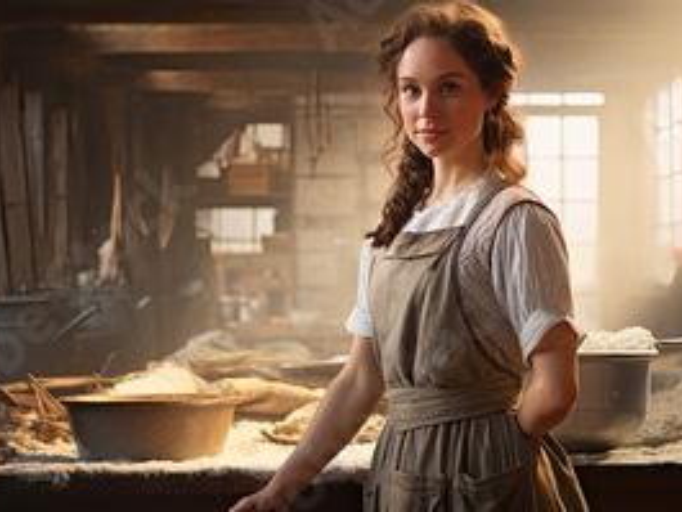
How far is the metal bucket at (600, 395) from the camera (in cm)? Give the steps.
Edges: (657, 350), (566, 450)
Actual size ≈ 36.3 cm
Size in pixels = √((657 − 566)² + (450 − 350)²) = 135 px
Focal length ≈ 1070 px
Distance from the camera = focal length × actual size ÷ size in pixels = 1070 × 36.3 ÷ 135 = 287.7 cm
